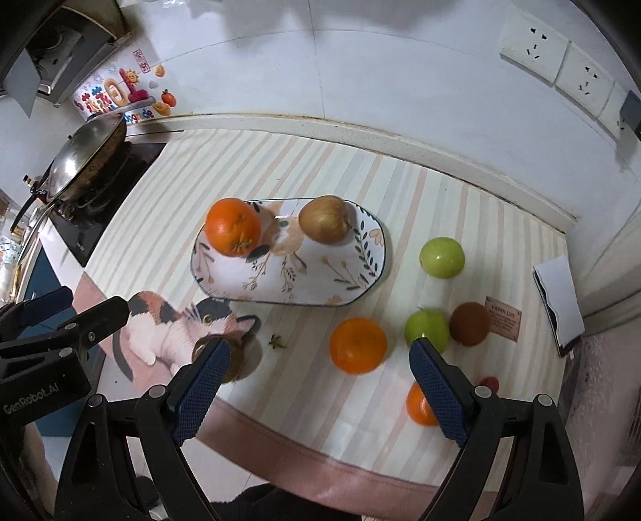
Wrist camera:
1. Would the right arm have the shorter reach to the apple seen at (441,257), if arms stood at the photo's left and right edges?
yes
2. Ranked by vertical place in the image, with rank 1 nearest the top edge, which of the apple or the orange-coloured fruit seen at (417,406) has the lower-numbered rank?
the apple
3. Calling sorted(objects, key=lambda o: o.y) on pixel coordinates with y pointing down, which is last, the apple or the orange seen at (357,344)?
the orange
4. Which of the green fruit seen at (426,322) or the orange-coloured fruit seen at (417,406) sits with a smaller gap to the image's upper border?
the green fruit
